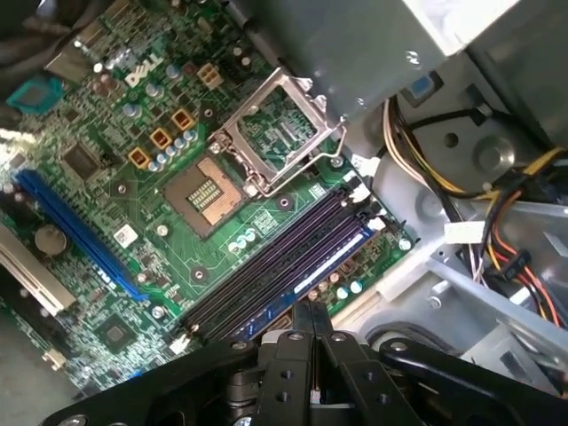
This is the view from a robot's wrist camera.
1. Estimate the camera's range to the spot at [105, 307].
~23.7 cm
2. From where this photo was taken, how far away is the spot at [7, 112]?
~20.8 cm
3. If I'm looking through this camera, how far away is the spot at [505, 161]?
~24.1 cm
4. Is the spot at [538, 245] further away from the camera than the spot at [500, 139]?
no
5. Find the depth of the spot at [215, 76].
~21.2 cm
